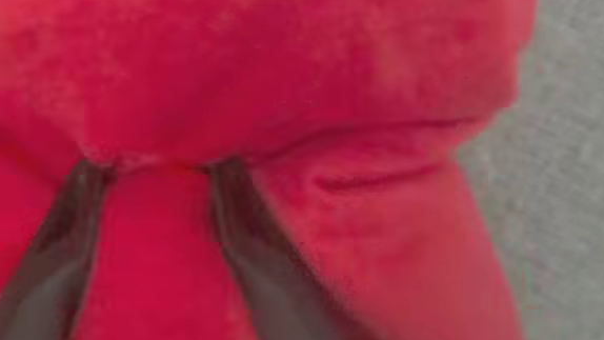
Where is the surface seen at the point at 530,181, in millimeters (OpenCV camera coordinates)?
(43, 2, 112)

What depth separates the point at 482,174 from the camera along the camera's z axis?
110 millimetres

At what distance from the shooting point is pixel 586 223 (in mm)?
114

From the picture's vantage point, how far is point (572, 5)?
4.37 inches

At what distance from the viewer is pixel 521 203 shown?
11.1cm

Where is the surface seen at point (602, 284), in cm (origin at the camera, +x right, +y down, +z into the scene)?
(5.7, 2.2, 11.5)

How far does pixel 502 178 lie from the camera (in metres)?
0.111

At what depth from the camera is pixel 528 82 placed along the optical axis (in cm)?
11.1

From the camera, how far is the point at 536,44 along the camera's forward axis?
11.0 centimetres

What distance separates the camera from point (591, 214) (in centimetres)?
11.4

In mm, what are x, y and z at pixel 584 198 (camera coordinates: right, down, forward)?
(54, 5, 114)

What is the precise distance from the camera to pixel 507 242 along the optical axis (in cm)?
11.2
